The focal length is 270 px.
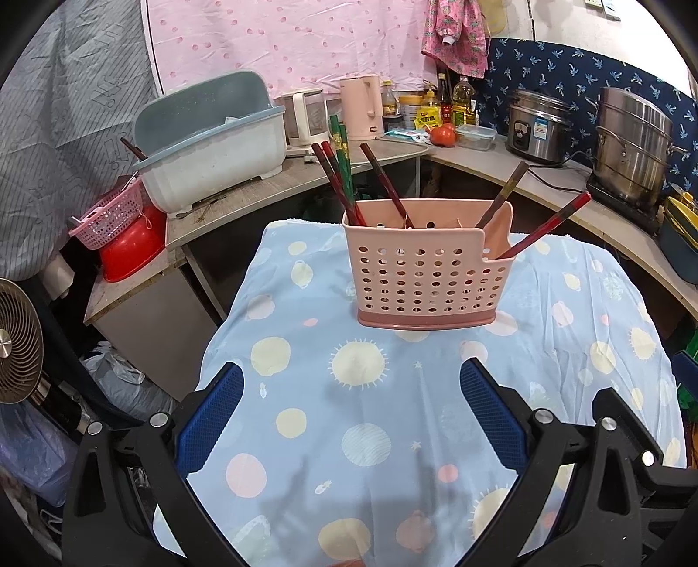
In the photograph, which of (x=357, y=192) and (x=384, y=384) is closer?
(x=384, y=384)

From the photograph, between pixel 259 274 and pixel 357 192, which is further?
pixel 357 192

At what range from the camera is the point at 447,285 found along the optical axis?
279mm

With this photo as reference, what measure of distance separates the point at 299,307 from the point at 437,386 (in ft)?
0.705

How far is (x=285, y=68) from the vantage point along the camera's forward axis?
2.227 ft

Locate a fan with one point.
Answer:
(18, 340)

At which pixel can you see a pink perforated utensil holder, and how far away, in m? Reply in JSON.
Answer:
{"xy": [425, 279], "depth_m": 0.276}

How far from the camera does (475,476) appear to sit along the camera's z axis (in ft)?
0.608

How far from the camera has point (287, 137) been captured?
2.670 feet

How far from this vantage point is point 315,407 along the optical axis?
0.265m

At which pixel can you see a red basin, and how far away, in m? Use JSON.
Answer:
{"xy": [122, 231], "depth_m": 0.530}

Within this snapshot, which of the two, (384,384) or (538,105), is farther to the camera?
(538,105)

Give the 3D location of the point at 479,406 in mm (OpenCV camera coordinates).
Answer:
(48, 46, 84)

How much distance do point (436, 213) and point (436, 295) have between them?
93mm

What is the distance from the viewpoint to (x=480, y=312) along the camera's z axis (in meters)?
0.308

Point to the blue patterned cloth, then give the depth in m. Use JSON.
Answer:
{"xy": [393, 415], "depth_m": 0.251}

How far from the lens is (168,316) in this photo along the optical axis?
1.952 feet

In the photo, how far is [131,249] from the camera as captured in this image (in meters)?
0.542

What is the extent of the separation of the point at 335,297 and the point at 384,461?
0.234 m

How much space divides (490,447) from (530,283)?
0.256 m

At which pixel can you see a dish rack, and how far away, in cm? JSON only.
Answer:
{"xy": [210, 144], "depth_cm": 49.4}

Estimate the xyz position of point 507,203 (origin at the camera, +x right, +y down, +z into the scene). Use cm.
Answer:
(17.9, -9.0, 25.7)
